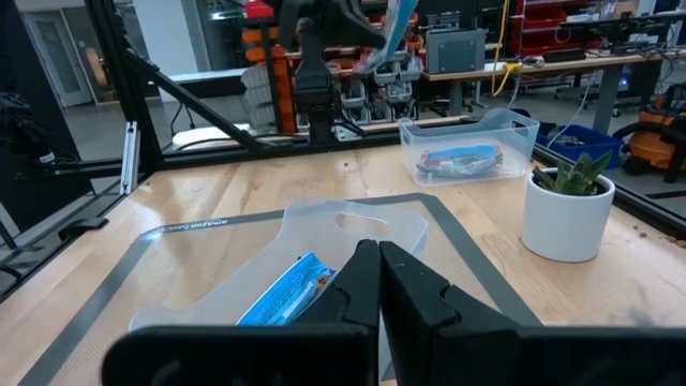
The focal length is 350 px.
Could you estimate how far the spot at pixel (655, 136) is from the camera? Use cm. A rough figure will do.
around 257 centimetres
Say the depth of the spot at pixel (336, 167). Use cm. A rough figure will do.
around 65 centimetres
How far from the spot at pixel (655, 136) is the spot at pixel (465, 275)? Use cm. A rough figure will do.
around 317 centimetres
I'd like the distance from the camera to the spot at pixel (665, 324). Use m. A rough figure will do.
around 0.27 metres
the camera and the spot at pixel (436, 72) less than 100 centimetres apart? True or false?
false
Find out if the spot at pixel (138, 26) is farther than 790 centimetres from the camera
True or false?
false
